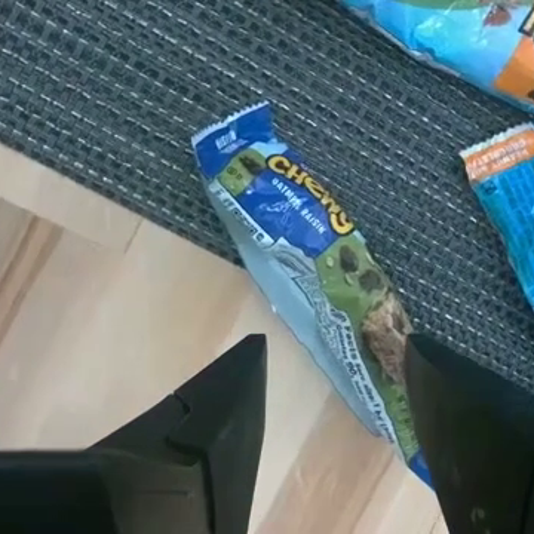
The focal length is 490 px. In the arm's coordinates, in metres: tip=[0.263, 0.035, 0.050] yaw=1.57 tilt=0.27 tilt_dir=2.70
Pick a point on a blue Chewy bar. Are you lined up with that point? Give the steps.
Blue Chewy bar: at (312, 252)
Spot straight below the gripper: (309, 313)
Error right in the picture ~ 0.000 m
Error up in the picture ~ 0.020 m
Picture right, in the arm's axes = (cos(yaw), sin(yaw)) = (cos(1.57), sin(1.57)) = (0.001, 1.000)
Picture up, in the arm's axes = (-sin(yaw), cos(yaw)) = (-1.000, 0.001)
Move = error right * picture right + error up * picture up = 0.000 * (0.001, 1.000) + 0.020 * (-1.000, 0.001) = (-0.020, 0.000) m
Goal = tip + move = (0.263, 0.035) + (-0.020, 0.000) = (0.243, 0.035) m
Distance to move = sqrt((-0.020)**2 + 0.000**2) = 0.02000 m
Lined up (within 0.02 m)? 0.02000 >= 0.02, so no
